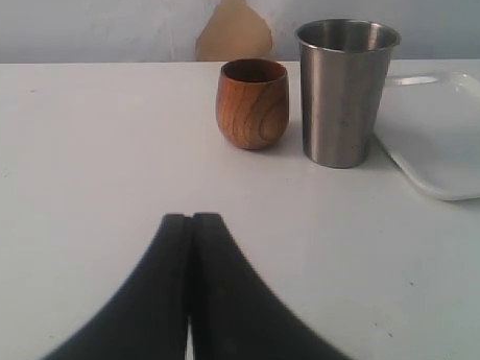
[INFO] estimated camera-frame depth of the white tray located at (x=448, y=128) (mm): 528
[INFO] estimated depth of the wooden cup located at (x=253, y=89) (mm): 469
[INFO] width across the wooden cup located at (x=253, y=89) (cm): 6.9
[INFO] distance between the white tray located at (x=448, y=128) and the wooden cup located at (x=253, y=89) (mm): 218
